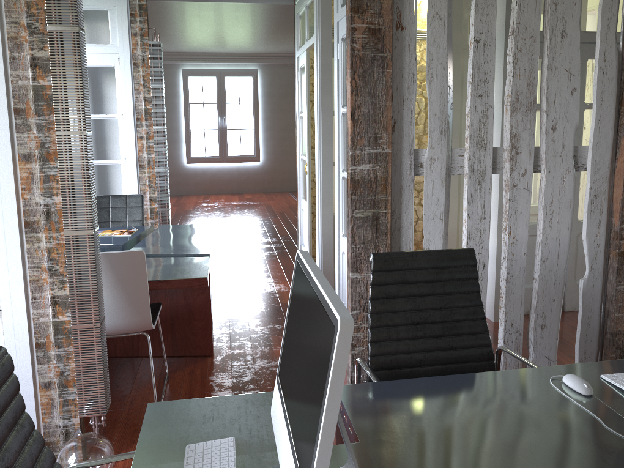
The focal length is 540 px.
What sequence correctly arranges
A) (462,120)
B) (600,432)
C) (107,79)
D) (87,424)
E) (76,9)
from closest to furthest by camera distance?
(600,432), (76,9), (87,424), (462,120), (107,79)

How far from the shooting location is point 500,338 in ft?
8.48

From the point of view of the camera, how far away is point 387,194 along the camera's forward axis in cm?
230

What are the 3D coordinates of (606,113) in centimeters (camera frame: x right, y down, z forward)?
(134, -55, 244)

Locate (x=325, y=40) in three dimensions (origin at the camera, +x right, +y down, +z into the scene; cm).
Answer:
(11, -158, 433)

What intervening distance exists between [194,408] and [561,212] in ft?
6.11

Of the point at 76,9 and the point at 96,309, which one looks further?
the point at 96,309

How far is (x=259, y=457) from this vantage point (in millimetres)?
1308

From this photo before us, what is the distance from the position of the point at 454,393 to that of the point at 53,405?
1700mm

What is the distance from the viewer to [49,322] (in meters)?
2.26

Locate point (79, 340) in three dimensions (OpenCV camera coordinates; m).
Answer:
(-0.96, 0.44, 2.28)

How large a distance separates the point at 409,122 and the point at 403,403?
4.01 ft

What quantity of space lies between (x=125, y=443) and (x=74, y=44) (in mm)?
1839

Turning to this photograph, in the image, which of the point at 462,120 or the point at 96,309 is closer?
the point at 96,309

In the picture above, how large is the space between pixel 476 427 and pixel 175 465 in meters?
0.75

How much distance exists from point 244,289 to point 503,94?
110 inches

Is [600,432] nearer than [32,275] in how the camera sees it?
Yes

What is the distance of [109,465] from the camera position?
7.18ft

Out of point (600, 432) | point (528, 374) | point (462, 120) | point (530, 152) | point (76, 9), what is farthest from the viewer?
point (462, 120)

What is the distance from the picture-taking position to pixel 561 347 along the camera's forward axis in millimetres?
3697

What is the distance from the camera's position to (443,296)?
6.87 ft

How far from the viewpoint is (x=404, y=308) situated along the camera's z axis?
2061 millimetres

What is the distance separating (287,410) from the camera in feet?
3.79
